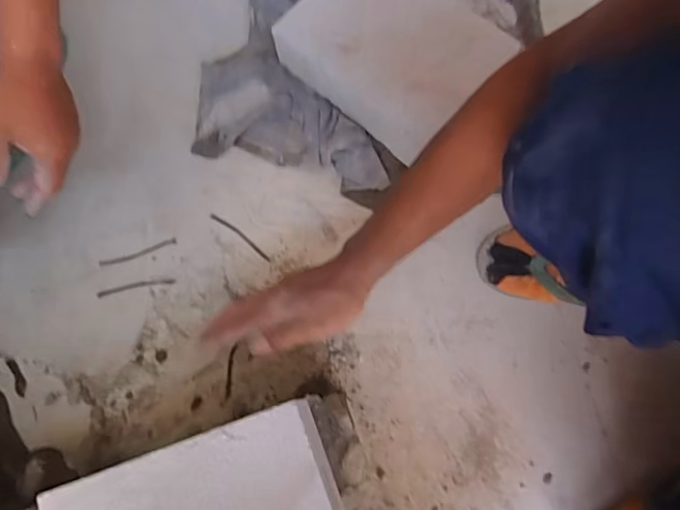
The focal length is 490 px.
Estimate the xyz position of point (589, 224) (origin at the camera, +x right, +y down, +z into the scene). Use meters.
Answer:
(0.129, -0.016, 0.253)

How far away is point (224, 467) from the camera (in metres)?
0.36

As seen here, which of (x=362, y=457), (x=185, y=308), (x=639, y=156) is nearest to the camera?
(x=639, y=156)

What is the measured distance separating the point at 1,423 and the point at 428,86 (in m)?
0.67

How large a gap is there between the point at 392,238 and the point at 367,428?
262 millimetres

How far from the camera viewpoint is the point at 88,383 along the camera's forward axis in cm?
62.0

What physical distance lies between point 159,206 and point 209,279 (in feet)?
0.40

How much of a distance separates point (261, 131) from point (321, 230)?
0.540 ft

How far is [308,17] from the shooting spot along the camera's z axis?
2.124ft

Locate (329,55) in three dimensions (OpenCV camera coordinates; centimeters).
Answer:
(-1.3, -25.8, 63.8)

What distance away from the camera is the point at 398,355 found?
2.043ft

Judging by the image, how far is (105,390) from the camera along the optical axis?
61.7 centimetres

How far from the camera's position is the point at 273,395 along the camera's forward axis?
2.008 feet

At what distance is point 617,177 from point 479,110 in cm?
21.2

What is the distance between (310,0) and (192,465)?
57.3 cm

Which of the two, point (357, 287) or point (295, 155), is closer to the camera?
point (357, 287)

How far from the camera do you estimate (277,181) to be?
67.8cm

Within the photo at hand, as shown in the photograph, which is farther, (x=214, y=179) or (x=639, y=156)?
(x=214, y=179)

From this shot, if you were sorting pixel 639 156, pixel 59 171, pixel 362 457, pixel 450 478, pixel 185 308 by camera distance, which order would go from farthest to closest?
pixel 185 308, pixel 450 478, pixel 59 171, pixel 362 457, pixel 639 156

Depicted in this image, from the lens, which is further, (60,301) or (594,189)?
(60,301)

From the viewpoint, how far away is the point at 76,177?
687 millimetres

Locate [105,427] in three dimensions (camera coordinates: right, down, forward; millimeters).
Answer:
(-284, 209, 606)

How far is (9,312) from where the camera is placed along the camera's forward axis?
0.65 meters
